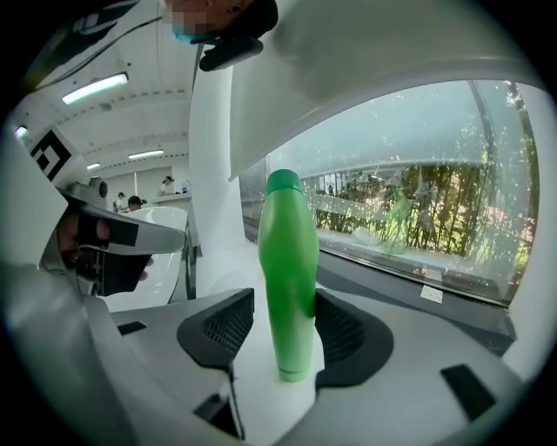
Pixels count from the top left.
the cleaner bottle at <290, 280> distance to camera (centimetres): 9.0
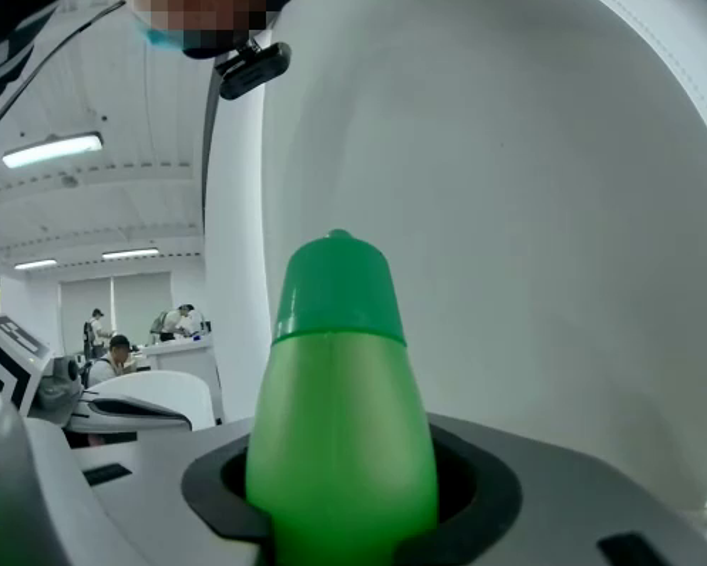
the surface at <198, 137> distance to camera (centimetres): 175.6
